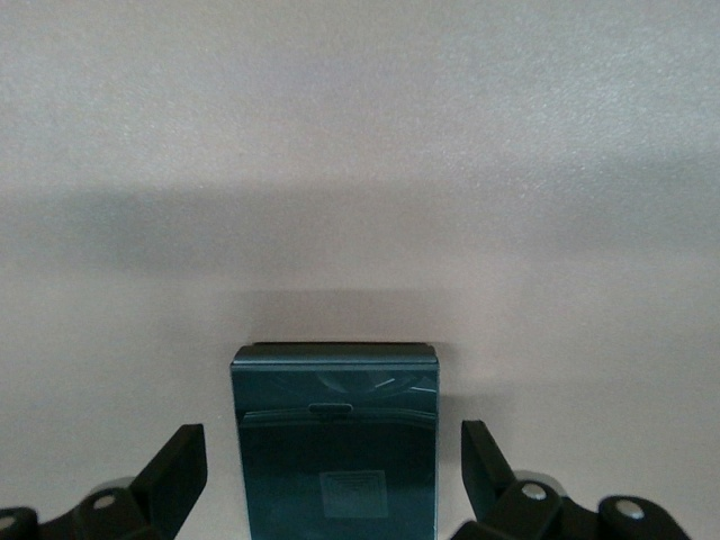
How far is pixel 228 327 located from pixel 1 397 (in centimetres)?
9.7

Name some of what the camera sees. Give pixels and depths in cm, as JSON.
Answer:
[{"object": "black phone", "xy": [334, 440], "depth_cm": 14.3}]

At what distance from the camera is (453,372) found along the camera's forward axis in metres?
0.16

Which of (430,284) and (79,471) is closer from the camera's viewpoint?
(430,284)

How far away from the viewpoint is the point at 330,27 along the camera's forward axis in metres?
0.13

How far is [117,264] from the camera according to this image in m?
0.15

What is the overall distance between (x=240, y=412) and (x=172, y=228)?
0.07 metres

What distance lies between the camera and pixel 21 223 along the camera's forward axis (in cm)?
15.3

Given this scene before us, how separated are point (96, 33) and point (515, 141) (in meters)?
0.14

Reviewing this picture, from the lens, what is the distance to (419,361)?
0.14m

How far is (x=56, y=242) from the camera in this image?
15.4cm

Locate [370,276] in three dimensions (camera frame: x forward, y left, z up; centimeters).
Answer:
(15.1, -0.3, -0.2)

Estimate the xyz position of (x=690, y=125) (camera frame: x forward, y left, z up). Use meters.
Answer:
(0.134, -0.102, 0.046)

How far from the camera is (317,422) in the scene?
14.2cm

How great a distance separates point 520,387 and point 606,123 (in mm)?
94

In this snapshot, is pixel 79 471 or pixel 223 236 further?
pixel 79 471

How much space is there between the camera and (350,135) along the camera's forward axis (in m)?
0.14

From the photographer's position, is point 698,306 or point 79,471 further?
point 79,471
